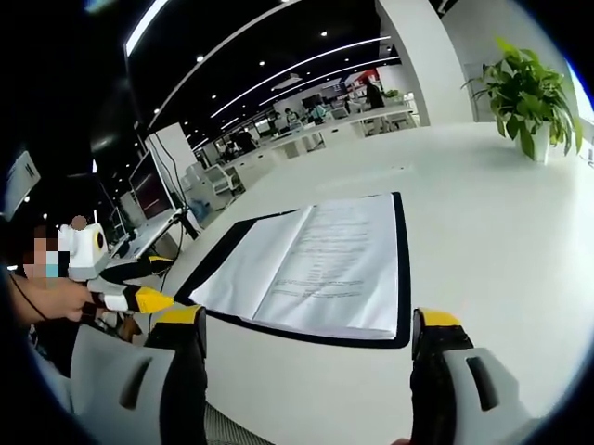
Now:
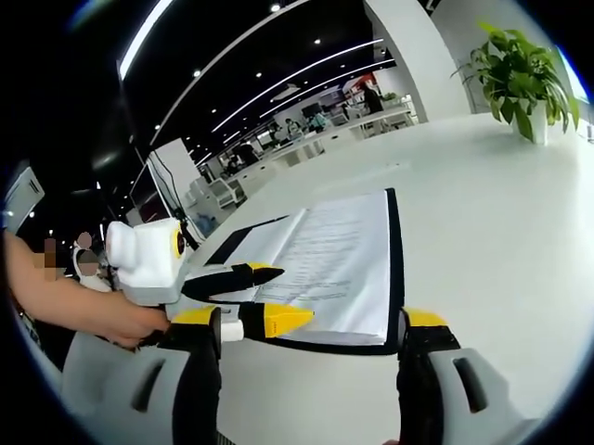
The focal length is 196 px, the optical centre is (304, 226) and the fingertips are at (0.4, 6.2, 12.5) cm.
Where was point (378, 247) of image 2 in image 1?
[387, 249]
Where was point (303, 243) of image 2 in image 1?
[313, 241]
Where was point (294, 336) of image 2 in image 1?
[311, 330]
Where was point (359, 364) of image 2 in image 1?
[371, 357]
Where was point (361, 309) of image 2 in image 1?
[374, 307]
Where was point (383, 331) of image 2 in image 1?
[394, 327]
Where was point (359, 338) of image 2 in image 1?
[373, 333]
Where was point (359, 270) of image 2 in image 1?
[371, 270]
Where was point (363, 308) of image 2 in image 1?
[377, 307]
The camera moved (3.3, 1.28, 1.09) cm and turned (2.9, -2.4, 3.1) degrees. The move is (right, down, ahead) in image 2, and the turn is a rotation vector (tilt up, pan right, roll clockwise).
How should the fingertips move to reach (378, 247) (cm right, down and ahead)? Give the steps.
Match in image 1: (387, 249)
Lens distortion: too large to triangulate
Depth by eye ≈ 23.7 cm
Right of the camera ≈ 9.3 cm
Down from the camera ≈ 2.6 cm
Offset = (right, down, depth) - fingertips = (9.3, 2.6, 23.7) - (0.4, 6.2, 12.5) = (8.9, -3.6, 11.2) cm
Between the fingers? no
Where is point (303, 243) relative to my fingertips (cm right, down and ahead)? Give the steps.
Match in image 1: (313, 241)
Lens distortion: small
With the camera's turn undone = (313, 241) rotated by (-2.9, 2.4, -3.1) degrees = (322, 250)
Shift in x = 322 - 303 = 19 px
Pixels from centre = 322 - 304 = 18 px
Depth = (focal length · move right - pixels from centre · move ahead) / shift = (196 · 3.3 - 18 · 1.09) / 19 = (646.8 - 19.62) / 19 = 627.18 / 19 = 33.0 cm
Right of the camera = (x - centre x) · depth / focal length = (303 - 304) · 33.0 / 196 = -0.2 cm
Down from the camera = (y - centre y) · depth / focal length = (243 - 226) · 33.0 / 196 = 2.9 cm
Offset = (right, down, depth) - fingertips = (-0.2, 2.9, 33.0) - (0.4, 6.2, 12.5) = (-0.6, -3.3, 20.5) cm
Between the fingers? no
